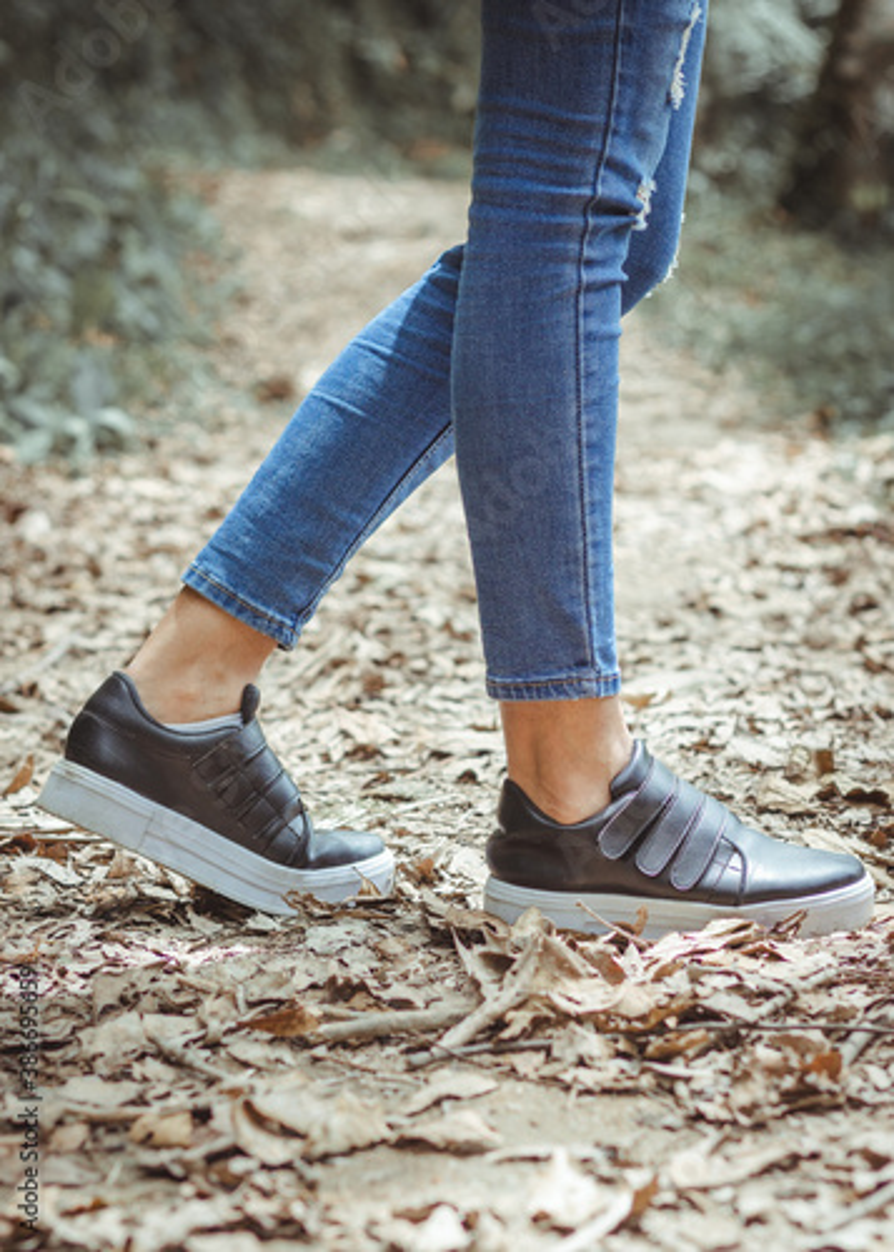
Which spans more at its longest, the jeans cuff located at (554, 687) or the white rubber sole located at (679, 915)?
white rubber sole
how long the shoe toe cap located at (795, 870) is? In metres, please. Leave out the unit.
0.08
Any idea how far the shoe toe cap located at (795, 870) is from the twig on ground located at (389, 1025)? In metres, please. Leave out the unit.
0.33
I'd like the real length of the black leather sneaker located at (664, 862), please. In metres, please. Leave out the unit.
0.27
